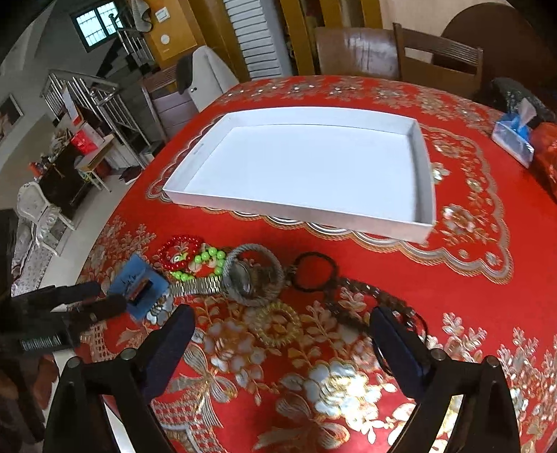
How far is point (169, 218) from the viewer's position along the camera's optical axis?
0.981 feet

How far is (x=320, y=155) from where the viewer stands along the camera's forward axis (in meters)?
0.29

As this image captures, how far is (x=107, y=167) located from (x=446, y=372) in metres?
3.51

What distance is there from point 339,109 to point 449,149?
191 mm

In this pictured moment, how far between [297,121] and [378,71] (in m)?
0.72

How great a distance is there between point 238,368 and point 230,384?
0.02 m

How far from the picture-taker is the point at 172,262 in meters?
0.25

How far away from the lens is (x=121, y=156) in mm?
2109

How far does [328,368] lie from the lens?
15.1cm

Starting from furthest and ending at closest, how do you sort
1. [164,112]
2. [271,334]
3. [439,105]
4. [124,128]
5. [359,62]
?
[124,128] → [164,112] → [359,62] → [439,105] → [271,334]

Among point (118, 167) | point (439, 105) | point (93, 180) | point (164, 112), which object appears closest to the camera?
point (439, 105)

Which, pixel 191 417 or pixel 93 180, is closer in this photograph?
pixel 191 417

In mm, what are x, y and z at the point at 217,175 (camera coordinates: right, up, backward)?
(-92, 78, -323)

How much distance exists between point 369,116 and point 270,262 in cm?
27.3

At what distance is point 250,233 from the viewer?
0.25 metres

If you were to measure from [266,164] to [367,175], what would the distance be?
0.455ft

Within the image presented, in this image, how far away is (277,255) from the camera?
224mm

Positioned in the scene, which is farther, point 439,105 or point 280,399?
point 439,105

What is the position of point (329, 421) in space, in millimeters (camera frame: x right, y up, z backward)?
(41, -153, -123)

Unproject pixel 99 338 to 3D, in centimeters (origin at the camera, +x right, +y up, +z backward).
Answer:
(-25.3, -15.0, -20.6)

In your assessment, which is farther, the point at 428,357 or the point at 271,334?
the point at 271,334

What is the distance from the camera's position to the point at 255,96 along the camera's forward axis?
0.50 meters

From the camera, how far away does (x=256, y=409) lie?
140 mm
